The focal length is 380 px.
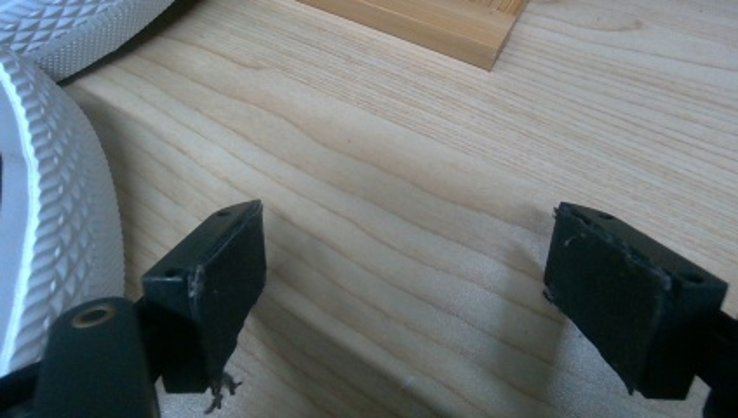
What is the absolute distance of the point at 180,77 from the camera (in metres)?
0.141

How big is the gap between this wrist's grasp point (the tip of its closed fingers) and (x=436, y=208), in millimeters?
13

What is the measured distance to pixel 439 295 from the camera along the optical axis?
10.2 centimetres

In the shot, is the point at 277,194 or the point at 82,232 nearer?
the point at 82,232

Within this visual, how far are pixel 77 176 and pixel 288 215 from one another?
52 mm

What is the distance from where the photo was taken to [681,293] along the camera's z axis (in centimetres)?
5.9

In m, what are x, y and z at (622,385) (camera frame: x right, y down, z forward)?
(0.062, 0.043, 0.091)

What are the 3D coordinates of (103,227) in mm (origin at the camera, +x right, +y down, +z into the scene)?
(-65, 5, 93)

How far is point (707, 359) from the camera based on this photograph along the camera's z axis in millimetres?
61

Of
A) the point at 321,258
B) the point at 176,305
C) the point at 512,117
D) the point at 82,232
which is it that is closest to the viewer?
the point at 176,305

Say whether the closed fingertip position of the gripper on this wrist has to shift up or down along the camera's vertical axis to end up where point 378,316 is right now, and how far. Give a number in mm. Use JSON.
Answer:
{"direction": "down", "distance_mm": 22}

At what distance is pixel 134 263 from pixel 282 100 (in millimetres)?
71

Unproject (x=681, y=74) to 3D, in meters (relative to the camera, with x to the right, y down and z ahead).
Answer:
(0.116, -0.050, 0.140)

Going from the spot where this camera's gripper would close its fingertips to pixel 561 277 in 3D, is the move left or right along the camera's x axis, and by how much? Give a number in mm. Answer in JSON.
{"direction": "right", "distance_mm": 35}

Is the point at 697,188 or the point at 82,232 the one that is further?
the point at 697,188

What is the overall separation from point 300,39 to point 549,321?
13.3 centimetres

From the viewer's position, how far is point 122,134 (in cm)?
12.8

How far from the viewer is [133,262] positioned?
108mm

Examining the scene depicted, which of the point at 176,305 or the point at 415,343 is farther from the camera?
the point at 415,343

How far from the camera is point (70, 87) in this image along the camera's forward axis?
13.8 centimetres

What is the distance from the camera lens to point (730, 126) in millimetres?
128

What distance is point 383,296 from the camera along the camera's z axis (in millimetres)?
102

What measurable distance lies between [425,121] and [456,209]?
0.035m

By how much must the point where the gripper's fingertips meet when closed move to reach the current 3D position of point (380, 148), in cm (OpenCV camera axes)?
(-0.5, -2.6, 1.2)

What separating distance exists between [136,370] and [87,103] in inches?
5.01

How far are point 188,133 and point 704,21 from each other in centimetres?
20.5

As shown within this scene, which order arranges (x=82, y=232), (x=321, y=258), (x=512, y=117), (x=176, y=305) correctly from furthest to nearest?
(x=512, y=117) > (x=321, y=258) > (x=82, y=232) > (x=176, y=305)
